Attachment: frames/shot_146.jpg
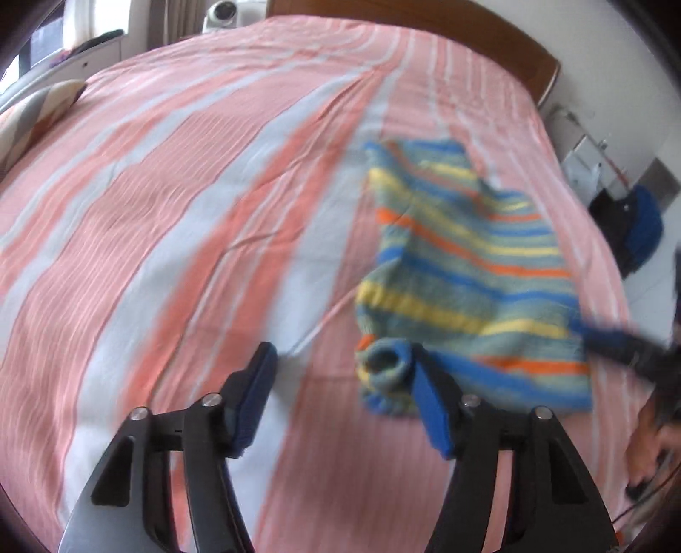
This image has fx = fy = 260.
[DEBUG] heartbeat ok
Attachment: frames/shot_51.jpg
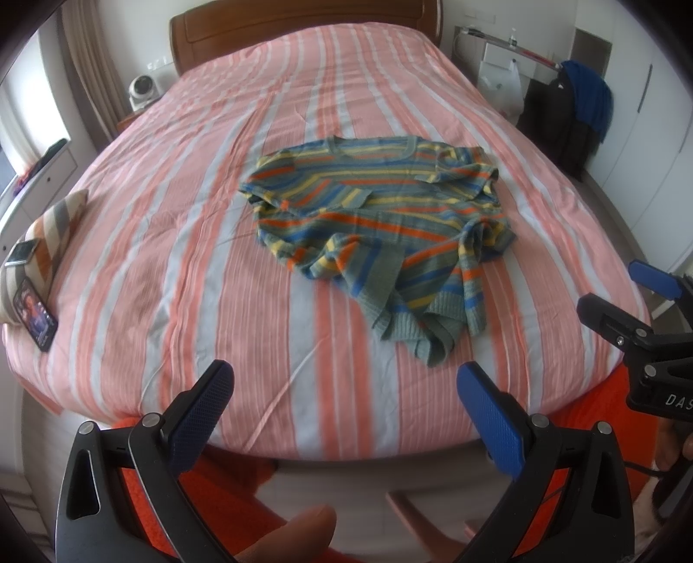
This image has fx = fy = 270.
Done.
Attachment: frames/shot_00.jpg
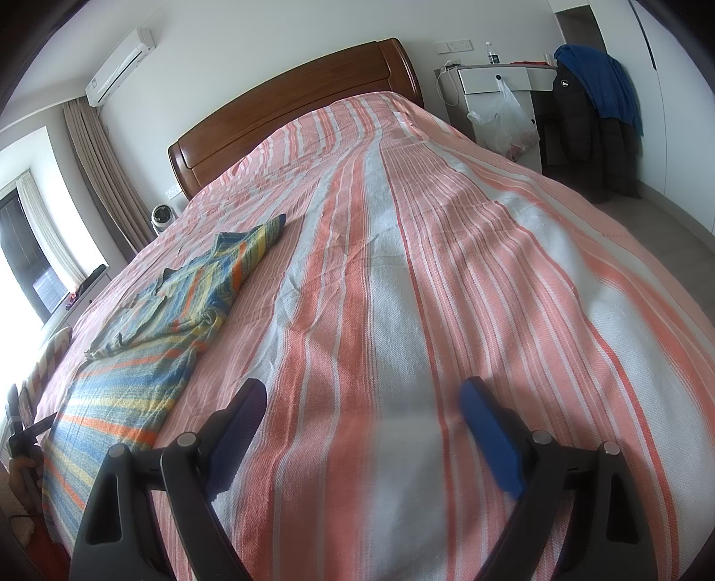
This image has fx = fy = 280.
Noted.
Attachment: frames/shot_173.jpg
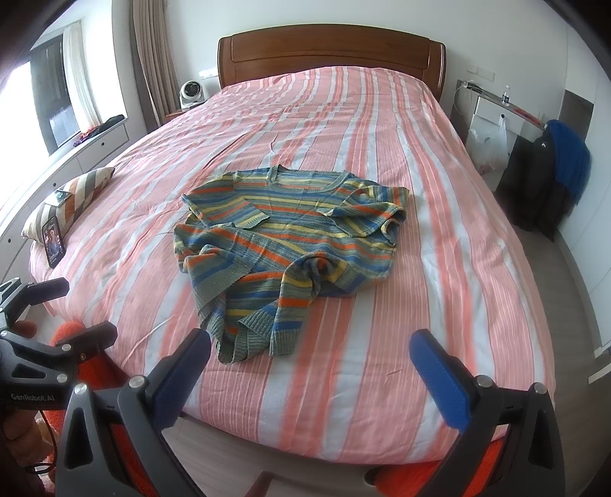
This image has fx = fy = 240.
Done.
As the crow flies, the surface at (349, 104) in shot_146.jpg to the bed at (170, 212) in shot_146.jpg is 11.2 inches.
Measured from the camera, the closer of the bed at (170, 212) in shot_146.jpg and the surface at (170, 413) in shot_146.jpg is the surface at (170, 413) in shot_146.jpg.
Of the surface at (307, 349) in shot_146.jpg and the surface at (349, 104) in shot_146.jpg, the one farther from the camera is the surface at (349, 104) in shot_146.jpg.
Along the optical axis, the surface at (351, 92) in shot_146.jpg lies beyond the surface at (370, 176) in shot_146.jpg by 4.9 inches.
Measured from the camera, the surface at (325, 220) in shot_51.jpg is 12.1 inches away.
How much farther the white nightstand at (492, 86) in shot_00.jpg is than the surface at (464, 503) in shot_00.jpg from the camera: 33.4 inches.
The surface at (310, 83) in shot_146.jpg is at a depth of 12.8 inches.
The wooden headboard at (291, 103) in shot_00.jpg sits 50.9 inches from the camera.
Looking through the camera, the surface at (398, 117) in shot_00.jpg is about 41.0 inches away.
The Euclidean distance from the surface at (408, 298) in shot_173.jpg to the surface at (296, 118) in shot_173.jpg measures 32.9 inches.
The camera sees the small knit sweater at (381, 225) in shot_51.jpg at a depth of 12.3 inches.
